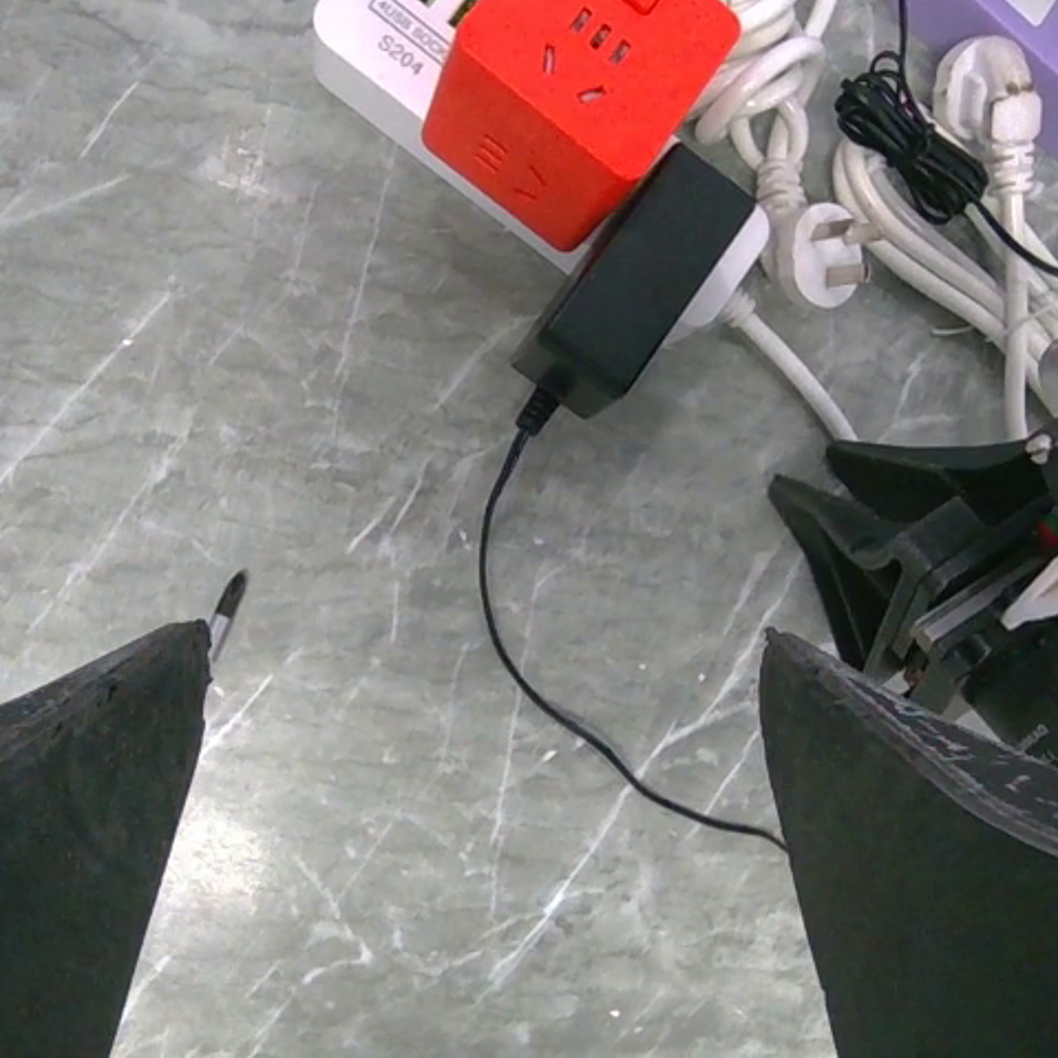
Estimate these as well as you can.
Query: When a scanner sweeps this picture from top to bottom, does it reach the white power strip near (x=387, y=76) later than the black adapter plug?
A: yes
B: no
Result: B: no
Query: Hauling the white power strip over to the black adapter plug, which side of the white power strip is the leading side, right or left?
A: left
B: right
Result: B: right
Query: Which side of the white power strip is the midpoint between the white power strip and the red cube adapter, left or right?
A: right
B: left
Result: A: right
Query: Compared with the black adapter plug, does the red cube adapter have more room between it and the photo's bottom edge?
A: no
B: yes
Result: B: yes
